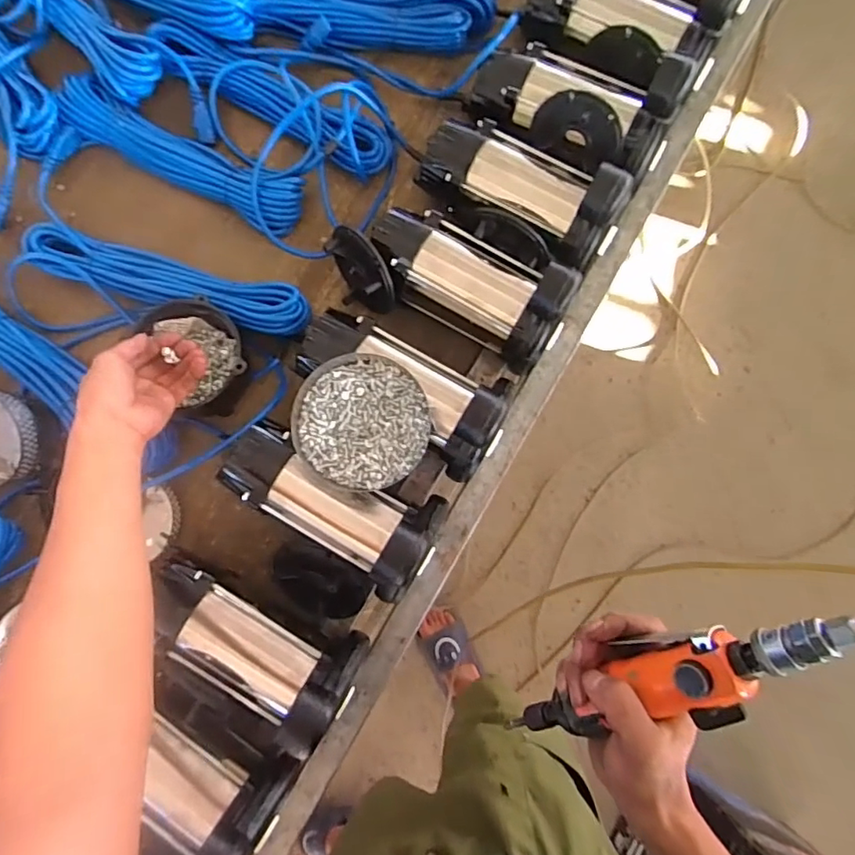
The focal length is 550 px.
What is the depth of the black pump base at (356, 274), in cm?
63.6
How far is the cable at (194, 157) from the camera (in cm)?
68.8
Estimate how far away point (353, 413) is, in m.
0.540
